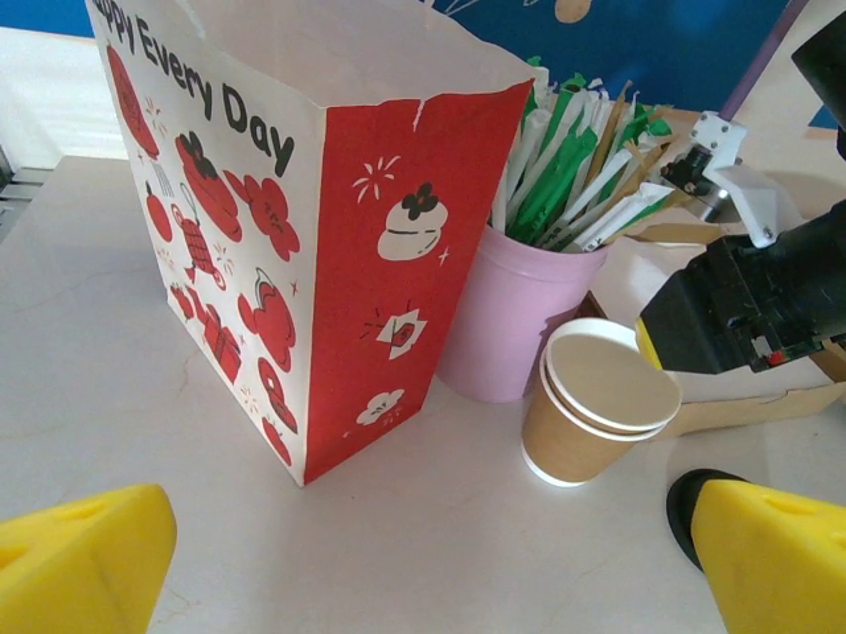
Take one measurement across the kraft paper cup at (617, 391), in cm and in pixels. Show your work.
Actual size ≈ 8.5 cm
Endpoints: (562, 327), (650, 429)
Apparent size = √((650 - 562)² + (429 - 327)²) = 135 px
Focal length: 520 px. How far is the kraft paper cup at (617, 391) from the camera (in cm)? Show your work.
Distance from the camera = focal length × actual size / apparent size = 520 × 8.5 / 135 = 32.7 cm
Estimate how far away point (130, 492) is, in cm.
8.6
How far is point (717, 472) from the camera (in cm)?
40.4
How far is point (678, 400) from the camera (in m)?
0.319
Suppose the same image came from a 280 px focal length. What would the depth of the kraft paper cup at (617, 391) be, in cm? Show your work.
Distance from the camera = focal length × actual size / apparent size = 280 × 8.5 / 135 = 17.6 cm
